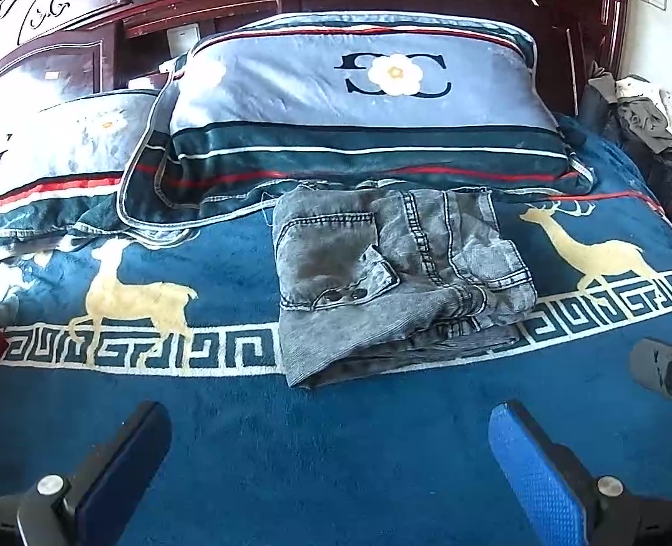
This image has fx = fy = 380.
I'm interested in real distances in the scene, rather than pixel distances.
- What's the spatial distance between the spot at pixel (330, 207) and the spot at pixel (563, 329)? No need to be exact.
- Around 28 cm
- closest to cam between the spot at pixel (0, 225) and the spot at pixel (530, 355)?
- The spot at pixel (530, 355)
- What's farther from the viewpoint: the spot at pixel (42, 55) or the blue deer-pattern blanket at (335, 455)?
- The spot at pixel (42, 55)
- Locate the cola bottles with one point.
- Not in view
